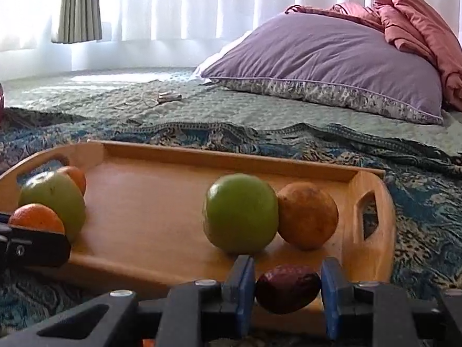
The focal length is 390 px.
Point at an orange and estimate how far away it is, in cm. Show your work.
Position in the image: (309, 216)
Edge pixels: (307, 183), (309, 250)
Span in the image = √((309 − 307)² + (250 − 183)²) = 67 px
Real span ≈ 5.0 cm
Distance = focal length × real span ÷ span in the image = 390 × 5.0 ÷ 67 = 29.1 cm
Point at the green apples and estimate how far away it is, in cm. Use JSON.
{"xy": [54, 198], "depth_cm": 24.9}
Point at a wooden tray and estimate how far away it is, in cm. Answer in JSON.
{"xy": [156, 177], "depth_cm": 42.2}
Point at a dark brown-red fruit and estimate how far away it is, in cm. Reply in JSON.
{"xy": [288, 288], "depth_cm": 12.0}
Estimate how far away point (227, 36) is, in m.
1.72
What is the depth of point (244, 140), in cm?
60.1
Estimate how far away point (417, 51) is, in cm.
98.6
